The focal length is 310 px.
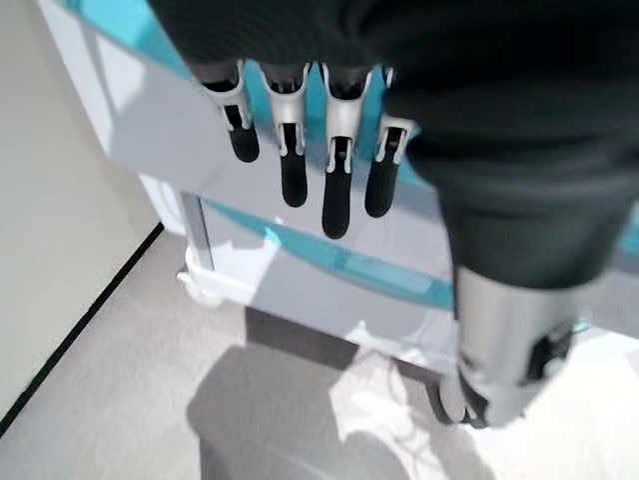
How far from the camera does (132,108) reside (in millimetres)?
286

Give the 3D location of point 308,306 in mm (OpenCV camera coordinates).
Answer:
(-10, 58, 434)

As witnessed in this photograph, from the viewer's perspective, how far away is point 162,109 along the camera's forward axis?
0.268m

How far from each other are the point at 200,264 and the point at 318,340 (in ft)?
1.157

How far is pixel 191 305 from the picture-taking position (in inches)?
27.30

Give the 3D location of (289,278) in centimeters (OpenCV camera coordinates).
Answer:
(-3.4, 1.6, 39.3)

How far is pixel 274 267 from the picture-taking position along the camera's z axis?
38.4 centimetres

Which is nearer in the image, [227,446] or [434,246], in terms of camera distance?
[434,246]

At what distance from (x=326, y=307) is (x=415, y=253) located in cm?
16.6

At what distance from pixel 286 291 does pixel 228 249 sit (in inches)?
3.77

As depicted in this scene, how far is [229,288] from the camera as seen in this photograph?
46.6 centimetres

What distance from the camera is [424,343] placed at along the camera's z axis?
16.13 inches

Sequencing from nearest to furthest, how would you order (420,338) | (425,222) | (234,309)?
(425,222) < (420,338) < (234,309)

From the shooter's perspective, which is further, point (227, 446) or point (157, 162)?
point (227, 446)

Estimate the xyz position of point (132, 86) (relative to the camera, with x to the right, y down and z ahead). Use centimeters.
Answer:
(-15.9, -15.6, 26.7)

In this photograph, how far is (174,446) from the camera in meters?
0.536

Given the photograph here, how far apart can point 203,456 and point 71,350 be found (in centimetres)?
32.9

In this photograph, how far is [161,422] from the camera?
0.554 metres

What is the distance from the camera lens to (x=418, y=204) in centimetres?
24.5

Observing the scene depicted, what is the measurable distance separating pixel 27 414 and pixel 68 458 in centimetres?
11.1

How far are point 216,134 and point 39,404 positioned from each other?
60.1cm

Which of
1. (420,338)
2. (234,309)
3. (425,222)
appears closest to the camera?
(425,222)
